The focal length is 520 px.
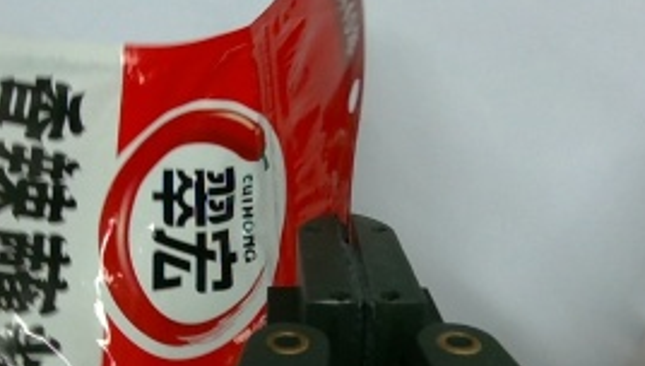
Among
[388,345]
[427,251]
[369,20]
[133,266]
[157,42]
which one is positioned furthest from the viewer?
[369,20]

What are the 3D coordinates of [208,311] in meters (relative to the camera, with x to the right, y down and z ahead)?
(-0.031, 0.035, 0.139)

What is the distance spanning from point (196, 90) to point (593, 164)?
150mm

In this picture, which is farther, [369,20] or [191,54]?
[369,20]

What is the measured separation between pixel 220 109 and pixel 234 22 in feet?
0.158

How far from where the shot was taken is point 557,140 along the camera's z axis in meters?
0.208

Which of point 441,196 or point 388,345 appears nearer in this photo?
point 388,345

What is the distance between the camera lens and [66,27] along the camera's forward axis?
18.7 centimetres

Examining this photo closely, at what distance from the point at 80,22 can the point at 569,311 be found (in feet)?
0.643

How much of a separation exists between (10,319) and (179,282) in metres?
0.043

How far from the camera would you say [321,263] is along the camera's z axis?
9.0 cm

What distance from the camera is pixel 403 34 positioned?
0.725ft

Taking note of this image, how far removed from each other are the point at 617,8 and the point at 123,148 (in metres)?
0.236

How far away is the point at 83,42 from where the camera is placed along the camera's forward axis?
18.4cm

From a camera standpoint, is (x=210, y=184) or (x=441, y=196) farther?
(x=441, y=196)

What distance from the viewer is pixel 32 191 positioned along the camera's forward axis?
0.145m

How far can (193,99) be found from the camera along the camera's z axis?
17.6cm

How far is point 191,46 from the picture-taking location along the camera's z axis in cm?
18.8

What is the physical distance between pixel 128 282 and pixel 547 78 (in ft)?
0.603

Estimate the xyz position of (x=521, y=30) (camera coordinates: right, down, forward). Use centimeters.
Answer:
(8.6, -6.6, 23.8)

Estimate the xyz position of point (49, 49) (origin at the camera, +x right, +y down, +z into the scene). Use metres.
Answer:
(-0.092, -0.045, 0.174)

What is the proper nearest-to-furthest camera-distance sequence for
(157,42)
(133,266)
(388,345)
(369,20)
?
(388,345), (133,266), (157,42), (369,20)

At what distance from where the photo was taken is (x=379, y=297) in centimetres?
7.9
